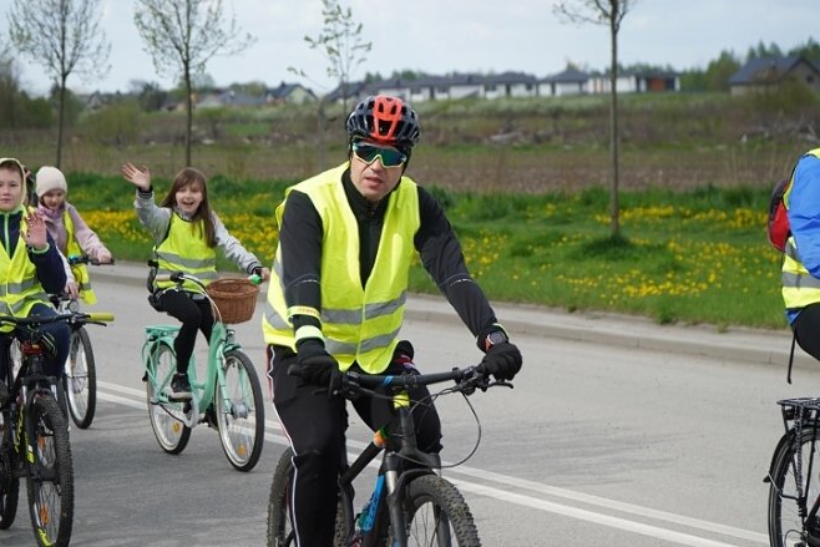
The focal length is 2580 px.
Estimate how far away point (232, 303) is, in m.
14.22
